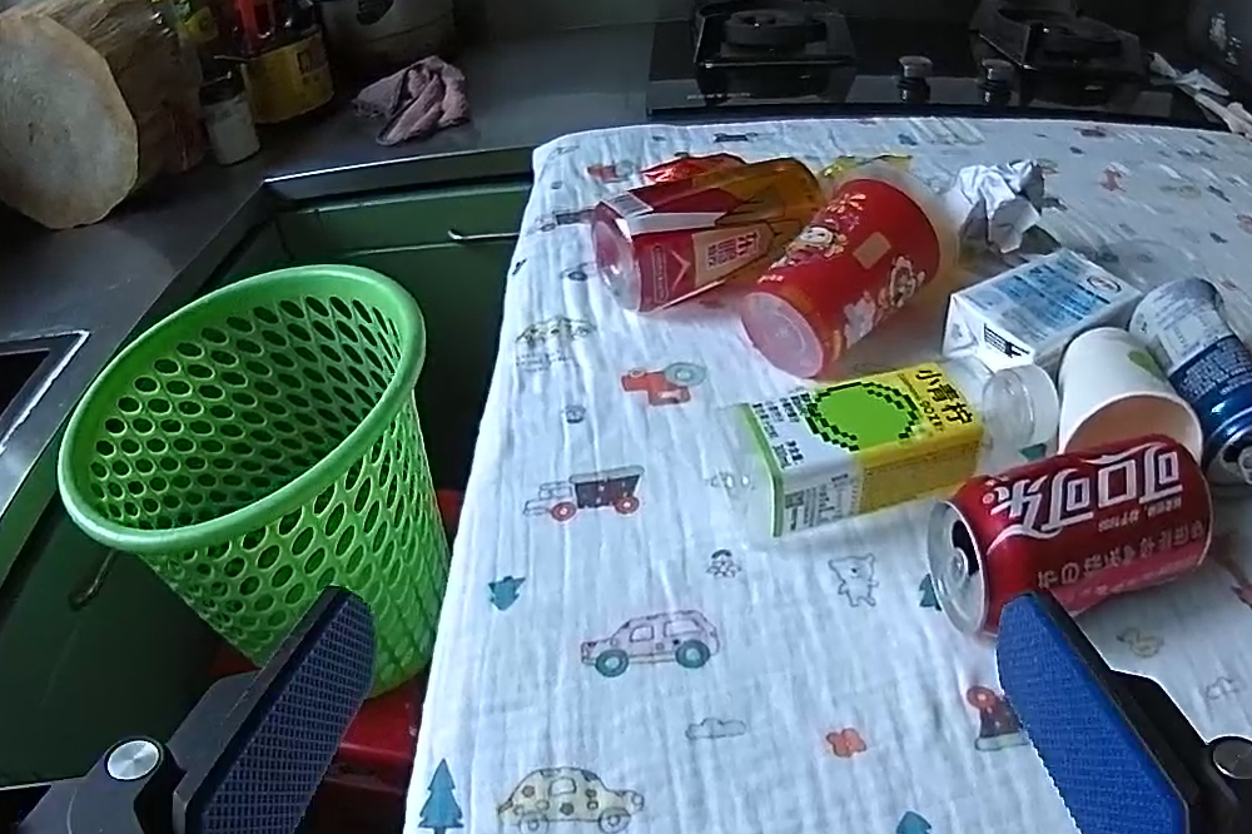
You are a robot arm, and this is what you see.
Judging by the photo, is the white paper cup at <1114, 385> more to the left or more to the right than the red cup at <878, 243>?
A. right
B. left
A.
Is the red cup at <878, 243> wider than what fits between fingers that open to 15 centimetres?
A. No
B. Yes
A.
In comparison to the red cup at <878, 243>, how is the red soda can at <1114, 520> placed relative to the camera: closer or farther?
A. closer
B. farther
A.
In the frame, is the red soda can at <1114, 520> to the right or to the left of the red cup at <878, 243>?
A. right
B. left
A.
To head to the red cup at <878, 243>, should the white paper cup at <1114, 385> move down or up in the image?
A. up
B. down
A.
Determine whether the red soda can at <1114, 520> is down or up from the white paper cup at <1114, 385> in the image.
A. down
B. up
A.
